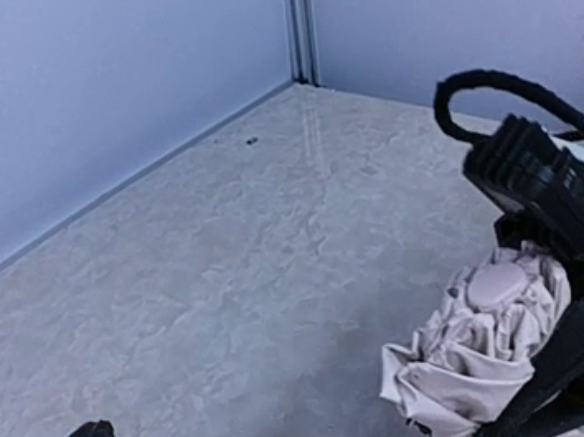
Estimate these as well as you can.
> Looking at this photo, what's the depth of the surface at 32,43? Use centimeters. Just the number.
55.7
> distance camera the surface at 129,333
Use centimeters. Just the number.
46.5
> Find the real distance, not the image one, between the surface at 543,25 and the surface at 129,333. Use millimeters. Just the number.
600
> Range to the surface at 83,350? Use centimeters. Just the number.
45.3
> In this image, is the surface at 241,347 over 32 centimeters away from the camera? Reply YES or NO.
YES.
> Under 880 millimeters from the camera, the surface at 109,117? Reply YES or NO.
YES.
